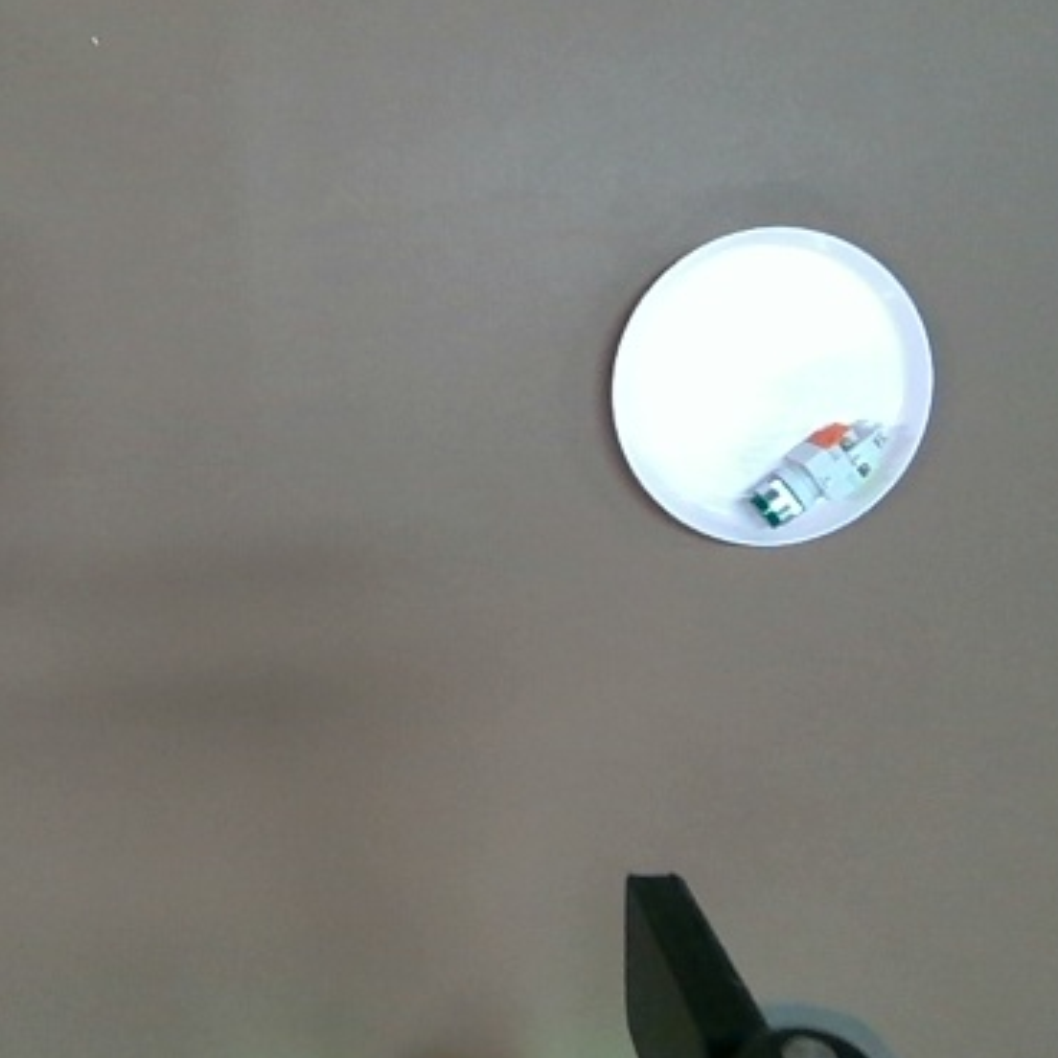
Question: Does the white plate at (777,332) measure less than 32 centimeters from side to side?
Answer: Yes

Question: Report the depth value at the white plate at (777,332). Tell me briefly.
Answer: The distance between the lens and the white plate at (777,332) is 65.1 centimeters.

